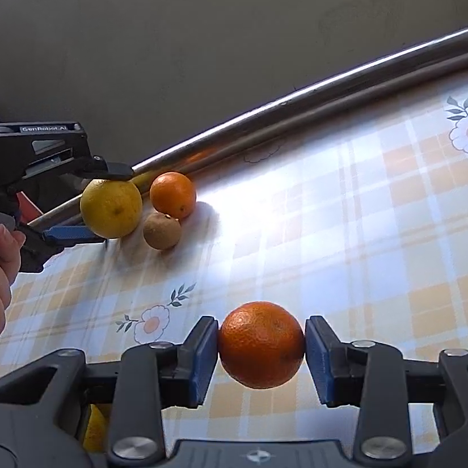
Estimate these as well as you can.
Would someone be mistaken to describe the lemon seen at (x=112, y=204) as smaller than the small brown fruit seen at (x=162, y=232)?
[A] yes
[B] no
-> A
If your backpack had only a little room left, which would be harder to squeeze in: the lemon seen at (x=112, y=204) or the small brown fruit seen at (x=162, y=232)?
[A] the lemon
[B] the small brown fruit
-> A
